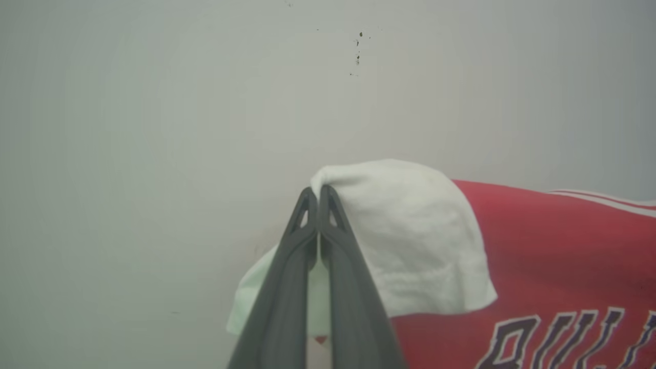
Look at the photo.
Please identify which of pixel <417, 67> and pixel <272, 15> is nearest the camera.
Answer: pixel <272, 15>
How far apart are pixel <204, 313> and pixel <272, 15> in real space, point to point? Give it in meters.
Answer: 0.386 m
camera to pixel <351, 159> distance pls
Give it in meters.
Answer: 0.314 m
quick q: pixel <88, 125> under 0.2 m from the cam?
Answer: no
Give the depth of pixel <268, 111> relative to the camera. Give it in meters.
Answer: 0.293 m
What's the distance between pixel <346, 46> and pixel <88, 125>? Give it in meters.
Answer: 0.310 m
